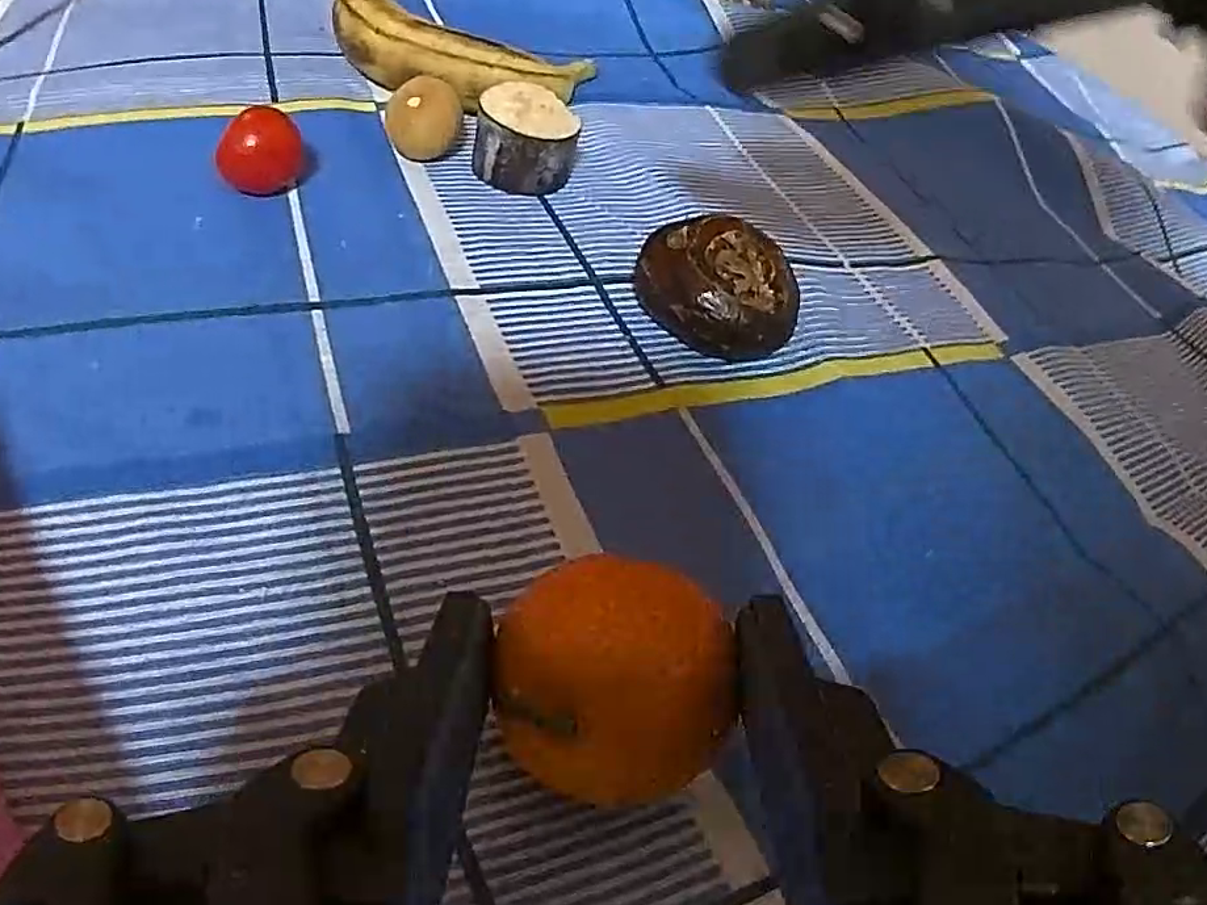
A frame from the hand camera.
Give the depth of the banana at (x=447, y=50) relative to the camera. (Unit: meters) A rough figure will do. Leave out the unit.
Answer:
0.24
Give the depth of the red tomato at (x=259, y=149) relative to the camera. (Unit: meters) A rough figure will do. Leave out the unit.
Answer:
0.21
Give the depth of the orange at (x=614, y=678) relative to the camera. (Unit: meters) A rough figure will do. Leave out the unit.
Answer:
0.10
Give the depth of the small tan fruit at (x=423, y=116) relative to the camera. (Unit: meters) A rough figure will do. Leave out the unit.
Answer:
0.24
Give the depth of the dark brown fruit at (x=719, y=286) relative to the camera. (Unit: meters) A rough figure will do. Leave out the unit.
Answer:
0.20
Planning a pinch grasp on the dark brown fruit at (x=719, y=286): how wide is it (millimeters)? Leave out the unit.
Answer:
46
